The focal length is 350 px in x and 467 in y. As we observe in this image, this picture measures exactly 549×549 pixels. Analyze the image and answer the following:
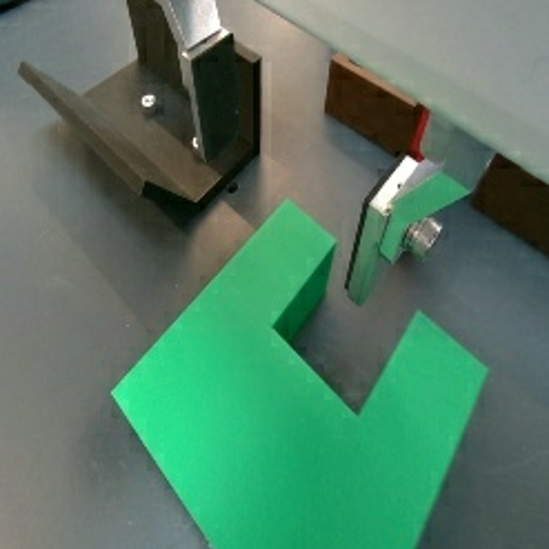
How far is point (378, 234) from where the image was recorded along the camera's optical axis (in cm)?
11.2

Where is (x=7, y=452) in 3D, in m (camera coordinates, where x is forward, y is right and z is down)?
(0.139, -0.111, 0.055)

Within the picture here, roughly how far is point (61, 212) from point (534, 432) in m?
0.26

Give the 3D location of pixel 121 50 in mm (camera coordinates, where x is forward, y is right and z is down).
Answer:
(280, -126, -139)

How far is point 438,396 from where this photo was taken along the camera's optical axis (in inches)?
4.97

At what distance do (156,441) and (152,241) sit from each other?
99 millimetres

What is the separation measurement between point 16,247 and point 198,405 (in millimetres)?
140

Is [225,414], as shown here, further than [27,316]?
No

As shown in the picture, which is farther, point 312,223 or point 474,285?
point 474,285

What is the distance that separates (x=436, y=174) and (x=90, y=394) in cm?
15.1

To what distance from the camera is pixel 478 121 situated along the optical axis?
0.206 feet

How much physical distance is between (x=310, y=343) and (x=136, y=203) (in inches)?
4.71

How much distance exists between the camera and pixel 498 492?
0.14 m

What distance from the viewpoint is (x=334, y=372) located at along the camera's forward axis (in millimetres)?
161

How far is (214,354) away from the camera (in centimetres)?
13.0

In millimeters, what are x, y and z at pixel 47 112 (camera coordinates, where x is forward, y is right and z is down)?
(240, -161, -87)

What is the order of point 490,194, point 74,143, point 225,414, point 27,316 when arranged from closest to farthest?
point 225,414 → point 27,316 → point 490,194 → point 74,143

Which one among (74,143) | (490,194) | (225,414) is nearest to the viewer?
(225,414)

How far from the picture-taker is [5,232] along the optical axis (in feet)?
0.63

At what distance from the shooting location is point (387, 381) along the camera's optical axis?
128mm

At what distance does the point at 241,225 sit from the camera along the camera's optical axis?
19.9 cm

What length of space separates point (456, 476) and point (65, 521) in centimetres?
15.5
